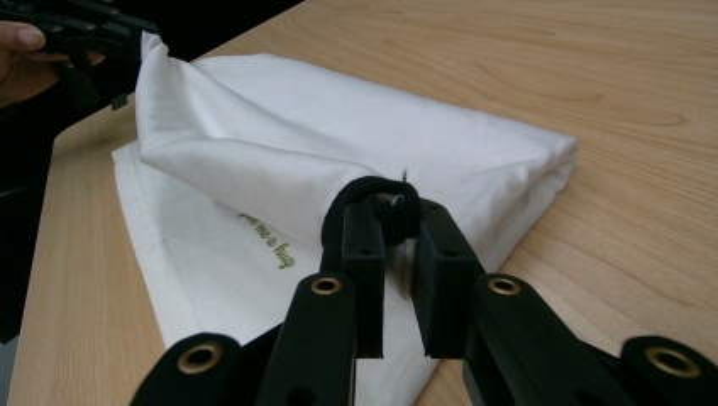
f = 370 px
The surface at [121, 32] or the surface at [156, 247]: which one is nearer the camera?
surface at [156, 247]

What's the distance to the surface at [642, 303] from the camera position? Answer in centimeters.
13.0

What is the depth value of the surface at [51, 266]? Answer in centimeters.
26.2

How much farther away does the surface at [451, 170] sit than the surface at [441, 317]? Answer in centimeters.
8.8

What is the distance between the camera and the surface at [114, 170]? Answer in centimeters.
34.5

